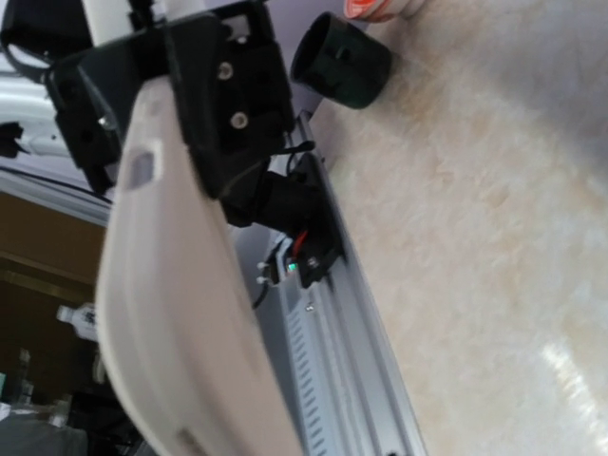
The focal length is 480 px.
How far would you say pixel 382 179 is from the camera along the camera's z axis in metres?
0.46

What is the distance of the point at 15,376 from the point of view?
3.12 metres

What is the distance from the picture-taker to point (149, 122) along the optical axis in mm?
118

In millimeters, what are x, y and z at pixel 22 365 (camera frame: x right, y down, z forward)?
(-2016, 995, 3171)

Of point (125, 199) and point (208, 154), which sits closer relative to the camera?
point (125, 199)

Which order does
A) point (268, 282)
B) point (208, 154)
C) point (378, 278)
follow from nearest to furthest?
point (208, 154), point (378, 278), point (268, 282)

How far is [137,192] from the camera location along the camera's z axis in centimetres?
8.3

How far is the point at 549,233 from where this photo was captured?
0.27 m

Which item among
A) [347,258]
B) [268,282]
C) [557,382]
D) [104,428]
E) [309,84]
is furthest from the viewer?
[104,428]

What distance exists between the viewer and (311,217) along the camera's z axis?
54.7cm

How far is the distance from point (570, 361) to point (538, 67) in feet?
0.68

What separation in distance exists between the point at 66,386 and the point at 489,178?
366.7 cm

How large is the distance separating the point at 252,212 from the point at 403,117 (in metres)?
0.18

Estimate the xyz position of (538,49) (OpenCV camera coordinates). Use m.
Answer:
(0.176, -0.132, 0.323)

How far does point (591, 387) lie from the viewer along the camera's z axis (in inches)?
8.51

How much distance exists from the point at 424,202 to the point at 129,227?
1.136 feet

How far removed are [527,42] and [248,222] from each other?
0.32m

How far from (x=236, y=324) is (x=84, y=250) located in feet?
5.26

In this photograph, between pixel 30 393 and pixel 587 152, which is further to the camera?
pixel 30 393

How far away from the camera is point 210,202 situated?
0.13 m

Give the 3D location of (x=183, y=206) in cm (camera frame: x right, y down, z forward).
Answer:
(-2.1, -0.4, 8.5)

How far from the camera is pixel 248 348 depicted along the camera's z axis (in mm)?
88

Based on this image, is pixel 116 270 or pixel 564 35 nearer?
pixel 116 270
